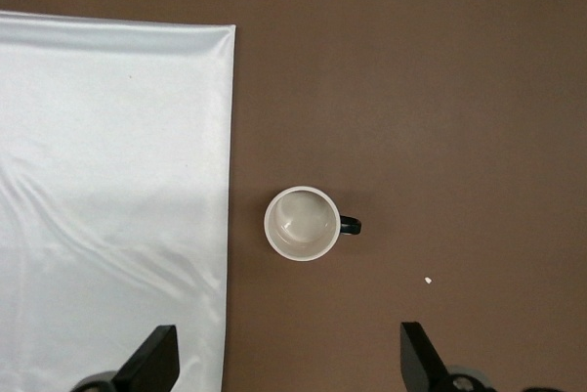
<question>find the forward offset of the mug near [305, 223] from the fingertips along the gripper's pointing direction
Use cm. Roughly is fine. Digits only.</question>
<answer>39</answer>
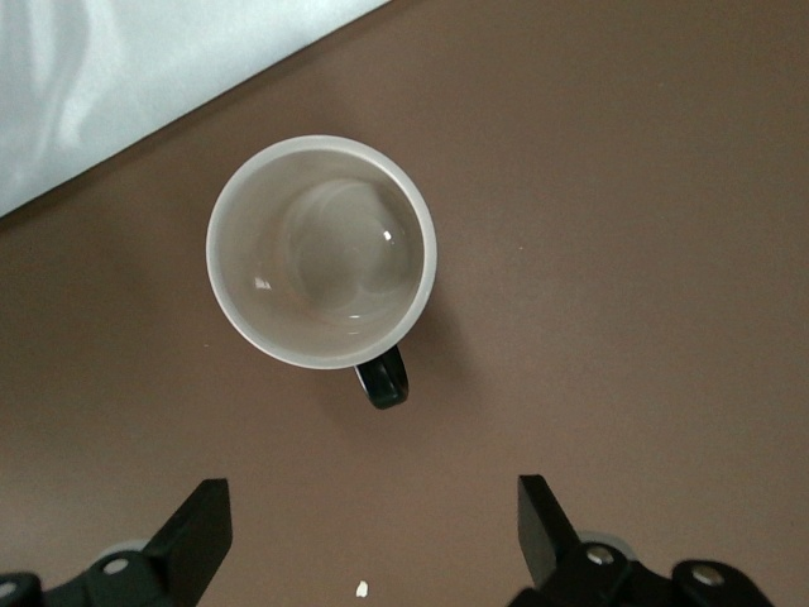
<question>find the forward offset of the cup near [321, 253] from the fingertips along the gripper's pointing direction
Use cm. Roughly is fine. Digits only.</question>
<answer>13</answer>
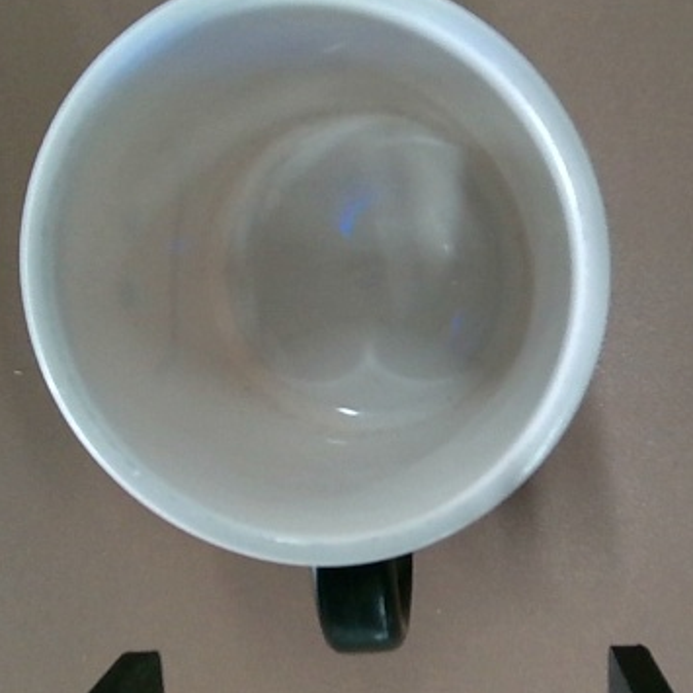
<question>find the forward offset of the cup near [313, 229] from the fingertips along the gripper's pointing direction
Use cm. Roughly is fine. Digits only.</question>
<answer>5</answer>
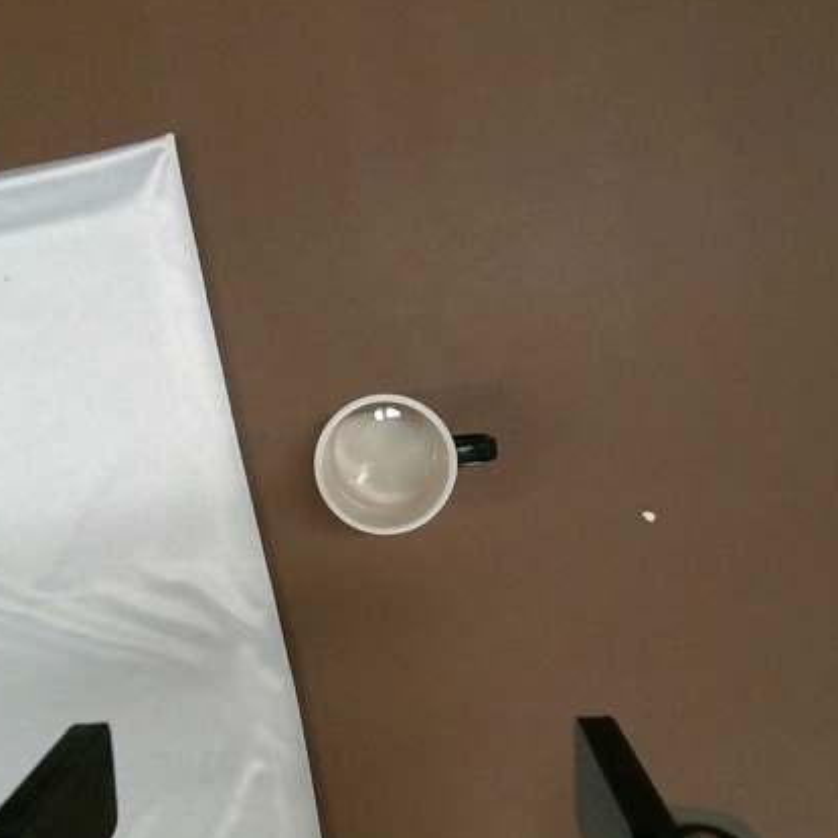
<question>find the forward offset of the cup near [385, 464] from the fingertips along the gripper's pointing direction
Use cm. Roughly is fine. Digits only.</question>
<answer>44</answer>
